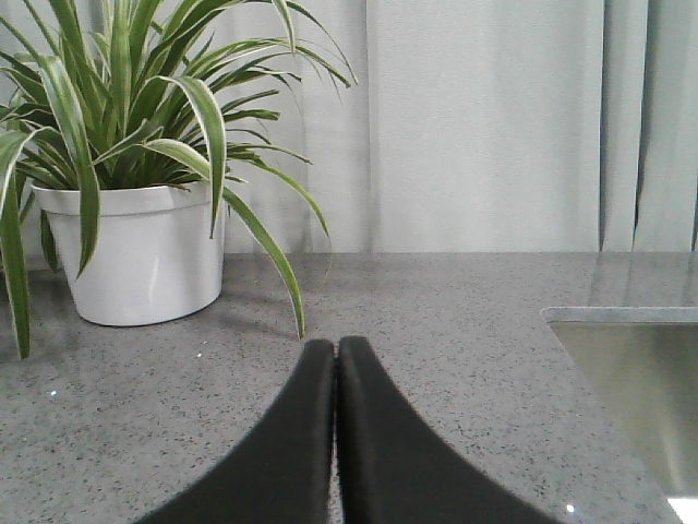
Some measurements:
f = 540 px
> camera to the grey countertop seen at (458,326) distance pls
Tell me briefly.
Estimated at 48.4 centimeters.
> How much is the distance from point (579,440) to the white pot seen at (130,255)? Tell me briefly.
Roughly 37.4 centimeters.
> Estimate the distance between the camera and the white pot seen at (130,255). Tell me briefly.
47.7 centimeters or so.
